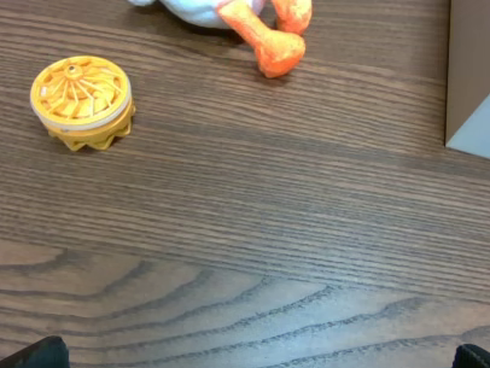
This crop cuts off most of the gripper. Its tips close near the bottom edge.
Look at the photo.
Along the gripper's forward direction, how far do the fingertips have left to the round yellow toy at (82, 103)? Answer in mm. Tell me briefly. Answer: Looks like 136 millimeters.
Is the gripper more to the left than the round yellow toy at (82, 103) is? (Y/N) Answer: N.
